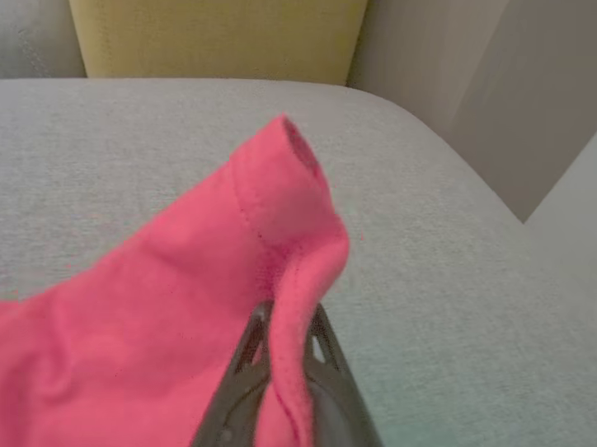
the surface at x=1, y=430 distance from lens:
11 cm.
further back: the surface at x=396, y=77 or the surface at x=54, y=301:
The surface at x=396, y=77.
foreground pick, the surface at x=13, y=266 vs the surface at x=387, y=28:
The surface at x=13, y=266.
